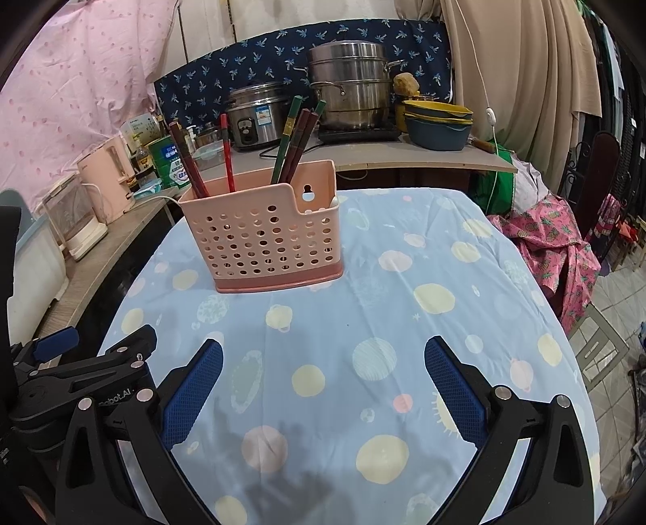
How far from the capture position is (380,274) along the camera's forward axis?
330mm

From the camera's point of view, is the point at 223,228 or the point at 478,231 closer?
the point at 223,228

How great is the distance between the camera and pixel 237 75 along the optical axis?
83.4 cm

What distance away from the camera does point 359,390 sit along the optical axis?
0.725 feet

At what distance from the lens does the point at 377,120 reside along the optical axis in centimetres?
72.4

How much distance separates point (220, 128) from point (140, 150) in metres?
0.38

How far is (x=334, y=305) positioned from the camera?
11.80 inches

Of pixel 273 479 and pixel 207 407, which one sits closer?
pixel 273 479

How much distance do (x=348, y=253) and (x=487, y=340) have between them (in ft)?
0.75

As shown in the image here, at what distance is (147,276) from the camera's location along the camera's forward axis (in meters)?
0.38

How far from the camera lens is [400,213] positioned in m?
0.44

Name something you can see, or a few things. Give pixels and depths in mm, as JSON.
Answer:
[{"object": "back counter", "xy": [424, 160], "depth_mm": 599}]

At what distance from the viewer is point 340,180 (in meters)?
0.66

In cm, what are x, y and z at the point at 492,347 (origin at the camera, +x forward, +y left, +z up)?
(22.6, -18.8, -8.5)

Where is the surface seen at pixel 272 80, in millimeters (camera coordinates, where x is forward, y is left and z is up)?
(871, 236, 861)

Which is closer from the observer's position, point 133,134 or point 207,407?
point 207,407

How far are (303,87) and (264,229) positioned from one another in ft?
3.31

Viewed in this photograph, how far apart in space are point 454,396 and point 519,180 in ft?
3.16
